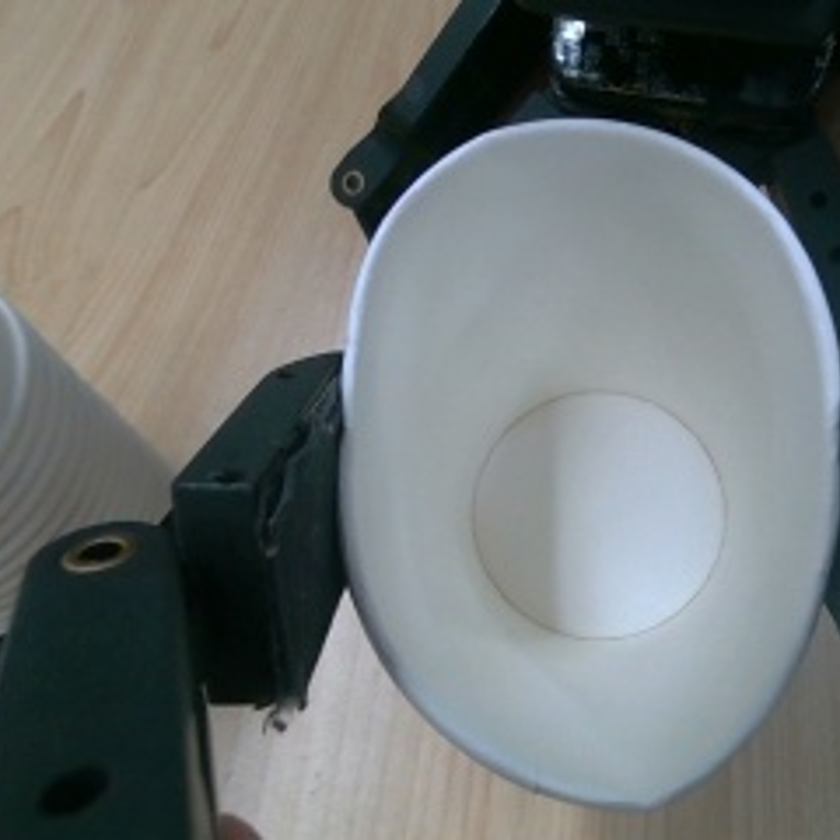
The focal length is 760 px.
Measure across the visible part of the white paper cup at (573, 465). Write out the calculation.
True size ≈ 6.2 cm
Endpoints: (348, 465), (834, 465)
Size in pixels = 834 − 348 = 486 px
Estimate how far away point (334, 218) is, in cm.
30.9
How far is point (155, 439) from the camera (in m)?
0.264
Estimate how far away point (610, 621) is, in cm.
13.1
